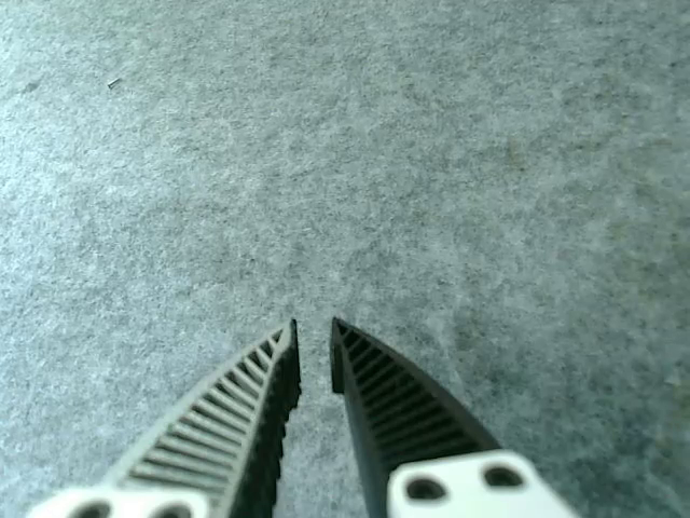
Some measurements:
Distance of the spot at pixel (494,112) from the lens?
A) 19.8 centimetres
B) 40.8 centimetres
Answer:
A
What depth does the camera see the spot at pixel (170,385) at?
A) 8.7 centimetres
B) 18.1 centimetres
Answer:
B
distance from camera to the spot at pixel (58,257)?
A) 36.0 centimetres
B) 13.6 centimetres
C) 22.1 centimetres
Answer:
C
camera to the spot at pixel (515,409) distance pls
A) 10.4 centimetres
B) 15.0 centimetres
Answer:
B
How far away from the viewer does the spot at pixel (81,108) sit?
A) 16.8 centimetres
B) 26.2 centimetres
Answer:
B
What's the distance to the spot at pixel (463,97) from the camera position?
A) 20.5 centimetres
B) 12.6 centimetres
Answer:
A
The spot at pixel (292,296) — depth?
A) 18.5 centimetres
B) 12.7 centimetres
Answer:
A
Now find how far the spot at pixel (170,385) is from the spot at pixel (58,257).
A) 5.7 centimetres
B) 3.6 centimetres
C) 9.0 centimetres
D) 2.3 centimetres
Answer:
C
